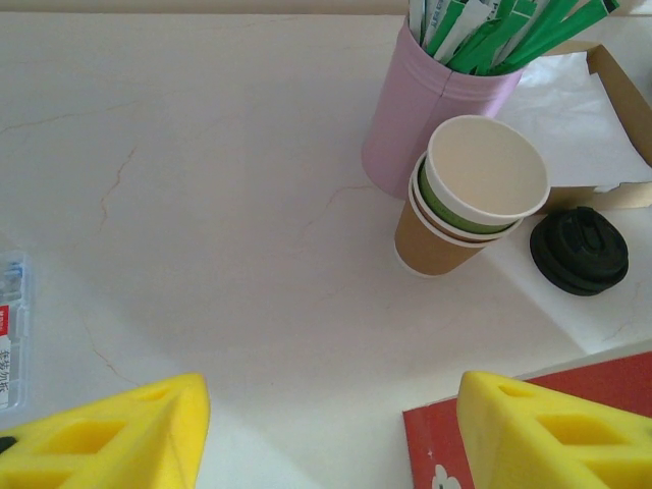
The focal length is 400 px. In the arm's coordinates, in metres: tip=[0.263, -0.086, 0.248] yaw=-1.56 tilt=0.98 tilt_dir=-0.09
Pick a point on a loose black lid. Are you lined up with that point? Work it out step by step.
Loose black lid: pixel (580, 250)
Where the gripper would land if lowered vertically: (286, 449)
Gap right in the picture ≈ 0.266 m
Gap up in the picture ≈ 0.166 m
Picture right, in the arm's axes = (cos(yaw), sin(yaw)) = (cos(-1.56), sin(-1.56)) = (0.011, -1.000)
Picture up, in the arm's axes = (-sin(yaw), cos(yaw)) = (1.000, 0.011)
Move = gap right * picture right + gap up * picture up = 0.266 * (0.011, -1.000) + 0.166 * (1.000, 0.011) = (0.169, -0.264) m
Goal = tip + move = (0.263, -0.086) + (0.169, -0.264) = (0.432, -0.350) m
Length of the move = sqrt(0.169^2 + (-0.264)^2) = 0.313 m
Lined up (within 0.02 m)? 0.313 >= 0.02, so no
